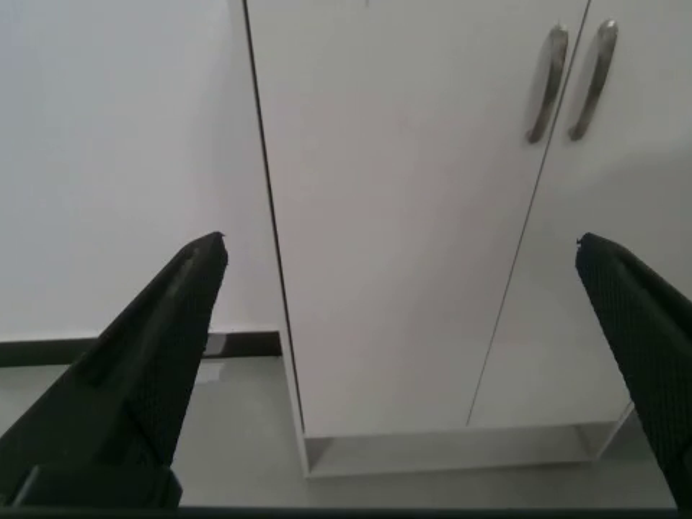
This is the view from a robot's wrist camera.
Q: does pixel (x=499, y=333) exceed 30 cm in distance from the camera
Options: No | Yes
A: Yes
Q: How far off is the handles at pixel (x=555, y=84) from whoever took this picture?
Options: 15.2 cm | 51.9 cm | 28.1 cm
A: 28.1 cm
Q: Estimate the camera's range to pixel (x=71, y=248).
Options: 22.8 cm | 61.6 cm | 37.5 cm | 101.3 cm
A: 61.6 cm
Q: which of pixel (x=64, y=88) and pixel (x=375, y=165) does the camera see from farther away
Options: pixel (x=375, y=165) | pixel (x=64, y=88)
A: pixel (x=64, y=88)
